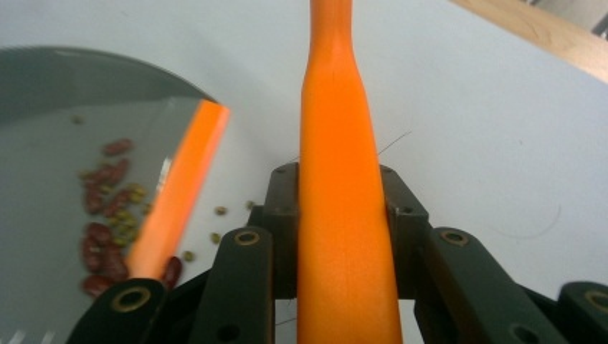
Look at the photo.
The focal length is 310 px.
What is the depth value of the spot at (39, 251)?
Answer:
0.14 m.
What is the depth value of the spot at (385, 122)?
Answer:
0.19 m.
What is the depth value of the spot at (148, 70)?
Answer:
0.20 m.
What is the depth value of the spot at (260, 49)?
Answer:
0.22 m.
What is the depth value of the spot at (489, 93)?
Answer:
0.21 m.
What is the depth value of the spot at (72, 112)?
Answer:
0.18 m.
